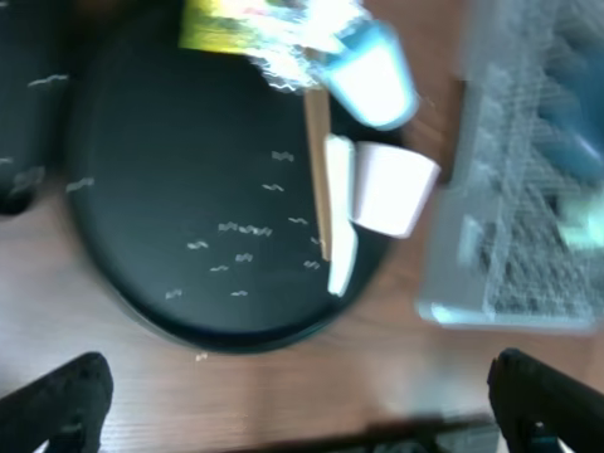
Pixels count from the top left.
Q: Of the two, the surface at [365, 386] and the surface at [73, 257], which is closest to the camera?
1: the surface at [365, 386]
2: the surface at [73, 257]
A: 2
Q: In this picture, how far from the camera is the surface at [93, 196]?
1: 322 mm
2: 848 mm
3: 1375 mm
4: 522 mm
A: 1
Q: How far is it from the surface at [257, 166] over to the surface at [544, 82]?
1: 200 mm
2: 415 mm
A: 2
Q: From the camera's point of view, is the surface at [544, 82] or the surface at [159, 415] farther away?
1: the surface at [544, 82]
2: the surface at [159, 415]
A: 1
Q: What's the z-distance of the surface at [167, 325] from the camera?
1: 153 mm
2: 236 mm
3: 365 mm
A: 3
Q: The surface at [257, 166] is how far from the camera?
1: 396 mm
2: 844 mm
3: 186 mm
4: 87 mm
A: 1
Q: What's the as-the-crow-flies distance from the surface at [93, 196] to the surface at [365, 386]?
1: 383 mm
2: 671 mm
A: 1
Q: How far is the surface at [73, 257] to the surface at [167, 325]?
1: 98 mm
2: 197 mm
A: 1
